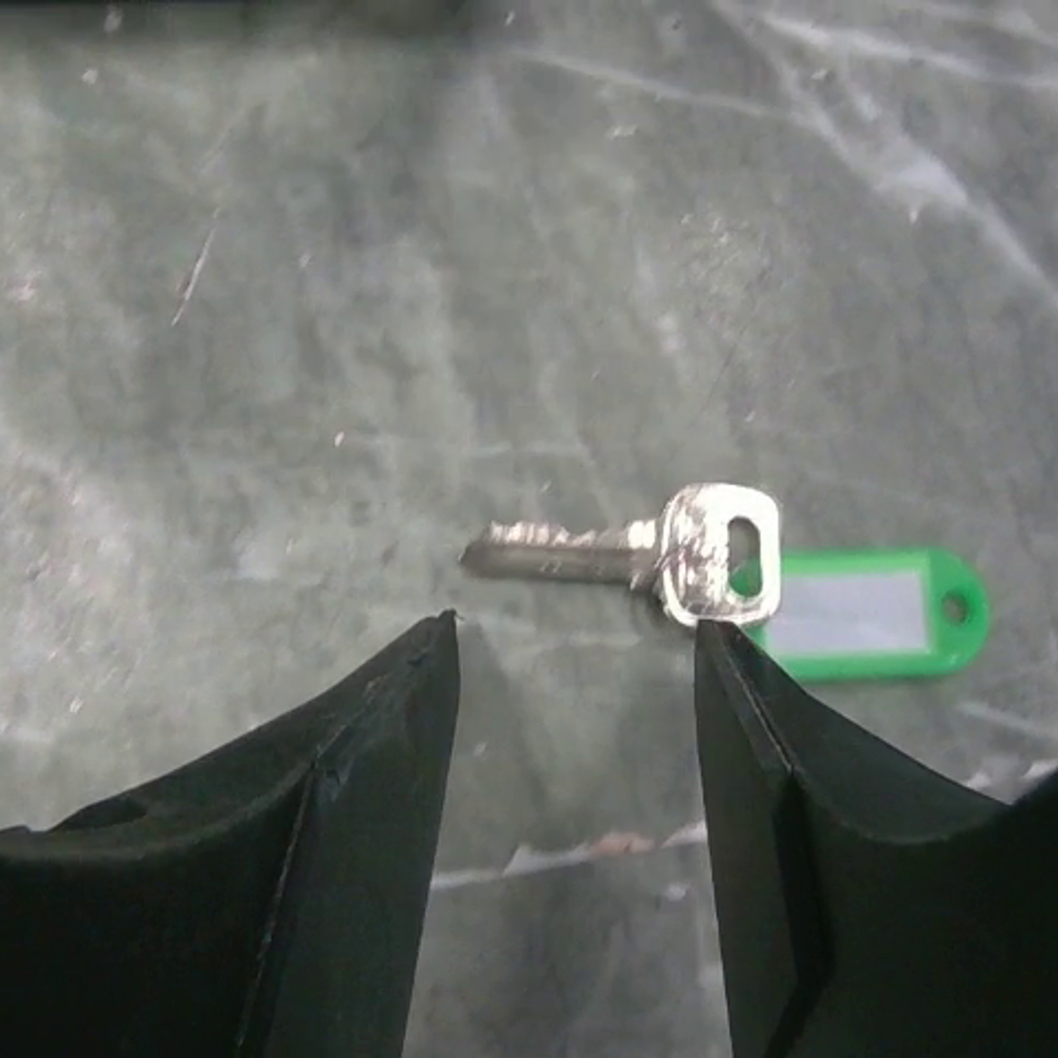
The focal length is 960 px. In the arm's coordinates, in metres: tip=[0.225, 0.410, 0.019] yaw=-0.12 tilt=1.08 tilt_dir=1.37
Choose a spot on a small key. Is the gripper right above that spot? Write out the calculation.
Small key: at (664, 552)
Spot straight below the gripper: (571, 648)
Gap right in the picture ≈ 0.015 m
Gap up in the picture ≈ 0.017 m
Picture right, in the arm's axes = (cos(yaw), sin(yaw)) = (cos(-0.12), sin(-0.12)) = (0.993, -0.120)
Picture up, in the arm's axes = (-sin(yaw), cos(yaw)) = (0.120, 0.993)
Move = gap right × picture right + gap up × picture up = 0.015 × (0.993, -0.120) + 0.017 × (0.120, 0.993) = (0.017, 0.015) m
New position = tip + move = (0.225, 0.410) + (0.017, 0.015) = (0.242, 0.425) m
Length of the move = √(0.017² + 0.015²) = 0.023 m
Lined up (within 0.02 m)? 0.023 ≥ 0.02, so no
